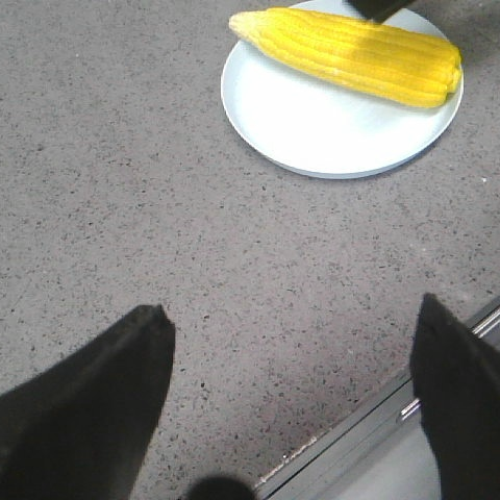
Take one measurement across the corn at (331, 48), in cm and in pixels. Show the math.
Actual size ≈ 18.5 cm
Opposite edges: (229, 25), (459, 79)
Size in the image = √((459 - 229)² + (79 - 25)²) = 236 px
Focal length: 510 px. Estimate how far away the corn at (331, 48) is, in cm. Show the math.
Distance = focal length × actual size / size in the image = 510 × 18.5 / 236 = 40.0 cm
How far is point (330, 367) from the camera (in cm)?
30.4
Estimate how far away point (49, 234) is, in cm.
36.4
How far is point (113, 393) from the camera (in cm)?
8.9
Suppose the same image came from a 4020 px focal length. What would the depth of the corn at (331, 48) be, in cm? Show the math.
Distance = focal length × actual size / size in the image = 4020 × 18.5 / 236 = 315.1 cm
